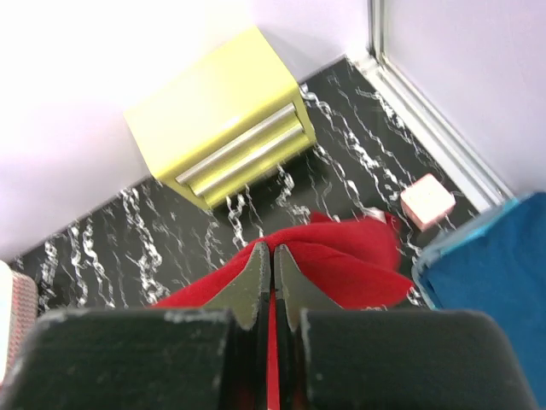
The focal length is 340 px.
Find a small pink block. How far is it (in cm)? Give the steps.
Position in the image: (427, 201)
Edge pixels: (412, 185), (441, 218)
Apparent size = √((441 - 412)² + (218 - 185)²) = 44 px
True size ≈ 6.9 cm
Distance from the camera = focal length · true size / apparent size = 340 · 6.9 / 44 = 53.3 cm
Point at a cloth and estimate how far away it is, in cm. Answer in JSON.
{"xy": [493, 275], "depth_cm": 43.9}
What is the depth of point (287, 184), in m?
0.673
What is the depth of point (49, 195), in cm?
69.7
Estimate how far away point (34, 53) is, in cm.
46.4
